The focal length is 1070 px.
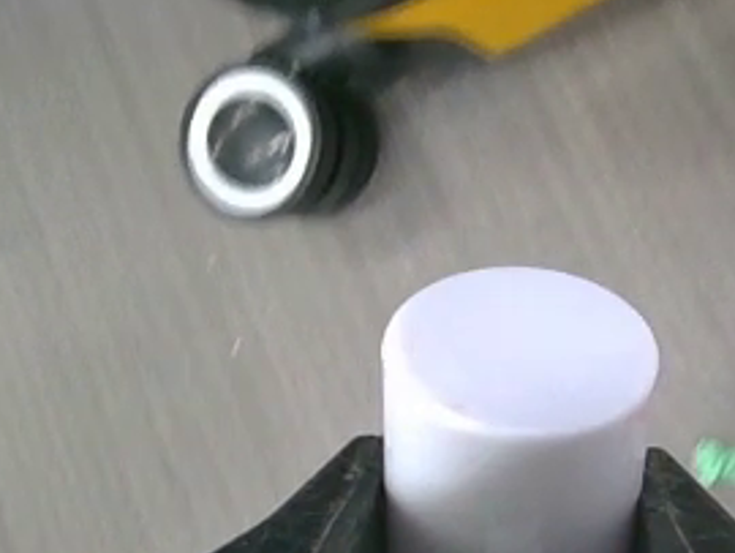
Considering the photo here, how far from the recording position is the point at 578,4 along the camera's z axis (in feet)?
1.109

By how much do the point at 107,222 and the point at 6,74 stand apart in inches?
3.18

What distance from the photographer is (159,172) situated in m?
0.435

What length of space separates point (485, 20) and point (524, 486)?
23.9cm

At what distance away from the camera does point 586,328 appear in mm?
117

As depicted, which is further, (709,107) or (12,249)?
(12,249)

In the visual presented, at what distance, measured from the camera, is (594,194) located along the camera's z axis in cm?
35.4

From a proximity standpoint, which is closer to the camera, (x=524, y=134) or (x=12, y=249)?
(x=524, y=134)

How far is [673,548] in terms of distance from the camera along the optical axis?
0.335ft

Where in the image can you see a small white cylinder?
(518,369)

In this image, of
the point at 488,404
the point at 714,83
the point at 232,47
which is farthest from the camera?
the point at 232,47

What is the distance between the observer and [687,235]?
340mm

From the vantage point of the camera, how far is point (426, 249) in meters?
0.382

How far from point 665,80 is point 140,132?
0.210m

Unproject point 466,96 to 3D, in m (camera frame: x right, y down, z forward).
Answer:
(0.035, -0.063, 0.375)

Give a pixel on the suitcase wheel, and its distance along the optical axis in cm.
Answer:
[273,137], 36.1 cm

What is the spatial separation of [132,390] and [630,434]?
355 millimetres

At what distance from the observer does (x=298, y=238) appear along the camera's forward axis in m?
0.407

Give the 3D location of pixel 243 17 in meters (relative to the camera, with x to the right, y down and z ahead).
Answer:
(-0.046, -0.099, 0.417)
